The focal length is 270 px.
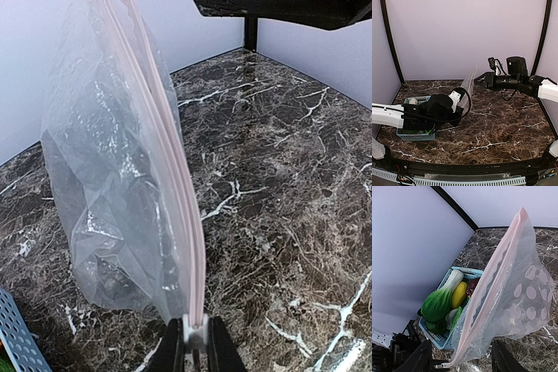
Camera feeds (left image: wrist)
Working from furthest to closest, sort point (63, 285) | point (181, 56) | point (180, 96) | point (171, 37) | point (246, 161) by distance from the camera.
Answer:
point (181, 56)
point (171, 37)
point (180, 96)
point (246, 161)
point (63, 285)

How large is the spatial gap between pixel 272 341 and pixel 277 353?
0.052ft

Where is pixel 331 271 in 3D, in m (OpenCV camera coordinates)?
(0.181, 0.107, 0.286)

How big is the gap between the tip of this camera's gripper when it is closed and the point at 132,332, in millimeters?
219

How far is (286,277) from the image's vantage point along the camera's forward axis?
0.955 ft

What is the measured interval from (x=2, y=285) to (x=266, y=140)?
486 mm

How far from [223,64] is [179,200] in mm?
631

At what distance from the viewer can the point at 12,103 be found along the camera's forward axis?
453 mm

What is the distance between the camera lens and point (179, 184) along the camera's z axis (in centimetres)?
9.6

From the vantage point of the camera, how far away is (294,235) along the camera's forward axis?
32.3 cm

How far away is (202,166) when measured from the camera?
416 mm

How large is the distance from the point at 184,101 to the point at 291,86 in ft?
0.819

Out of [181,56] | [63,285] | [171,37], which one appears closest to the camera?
[63,285]

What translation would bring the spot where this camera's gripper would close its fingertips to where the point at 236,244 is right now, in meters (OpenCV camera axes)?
(0.060, 0.019, 0.234)

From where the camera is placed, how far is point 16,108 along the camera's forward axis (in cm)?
46.5

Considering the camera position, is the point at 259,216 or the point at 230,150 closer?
the point at 259,216

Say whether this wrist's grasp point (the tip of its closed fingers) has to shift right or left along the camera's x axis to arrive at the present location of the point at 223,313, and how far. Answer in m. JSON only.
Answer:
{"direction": "right", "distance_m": 0.038}

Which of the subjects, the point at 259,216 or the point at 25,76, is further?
the point at 25,76

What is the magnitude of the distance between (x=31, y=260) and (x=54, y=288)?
6.4 cm

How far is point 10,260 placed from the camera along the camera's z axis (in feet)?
1.106

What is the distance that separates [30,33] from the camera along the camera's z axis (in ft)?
1.290

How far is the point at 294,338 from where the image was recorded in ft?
0.798

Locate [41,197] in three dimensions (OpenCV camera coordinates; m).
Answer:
(-0.247, 0.020, 0.410)

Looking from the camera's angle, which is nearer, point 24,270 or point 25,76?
point 24,270

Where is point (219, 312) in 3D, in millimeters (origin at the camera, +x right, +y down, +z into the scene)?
(38, 143, 275)

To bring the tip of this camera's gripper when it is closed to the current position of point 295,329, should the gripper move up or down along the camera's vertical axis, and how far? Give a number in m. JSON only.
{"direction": "down", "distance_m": 0.105}

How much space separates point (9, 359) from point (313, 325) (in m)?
0.361
